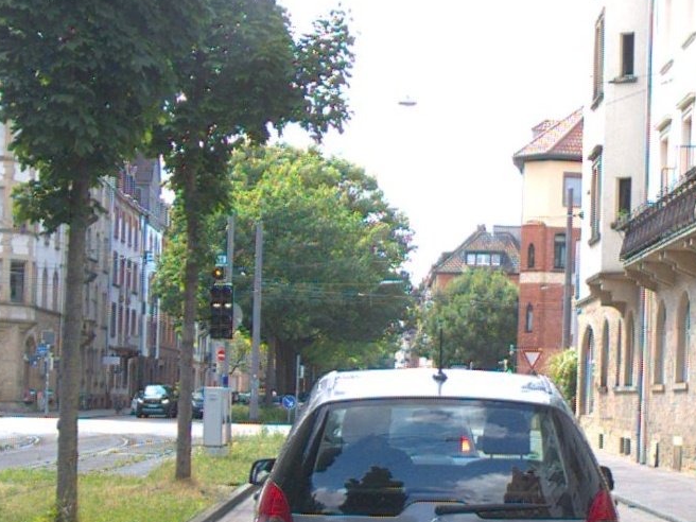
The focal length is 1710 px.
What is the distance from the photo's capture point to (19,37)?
14974 millimetres

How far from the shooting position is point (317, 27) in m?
23.6

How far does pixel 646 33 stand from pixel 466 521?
37799mm

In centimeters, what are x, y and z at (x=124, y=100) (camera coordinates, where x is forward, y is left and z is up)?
(1447, 184, 126)

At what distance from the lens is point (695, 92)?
1434 inches

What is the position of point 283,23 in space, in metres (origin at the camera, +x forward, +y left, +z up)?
(24.58, 0.89, 3.18)

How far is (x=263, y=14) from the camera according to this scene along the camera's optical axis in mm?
23308

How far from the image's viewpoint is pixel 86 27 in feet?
46.0

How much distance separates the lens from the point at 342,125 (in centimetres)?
2363

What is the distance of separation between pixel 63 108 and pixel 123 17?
95cm

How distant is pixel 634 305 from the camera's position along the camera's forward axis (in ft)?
143

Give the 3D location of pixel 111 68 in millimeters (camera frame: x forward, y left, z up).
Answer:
(14111, 1901, 1469)

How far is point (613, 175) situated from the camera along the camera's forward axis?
1718 inches

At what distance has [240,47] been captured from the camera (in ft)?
74.5
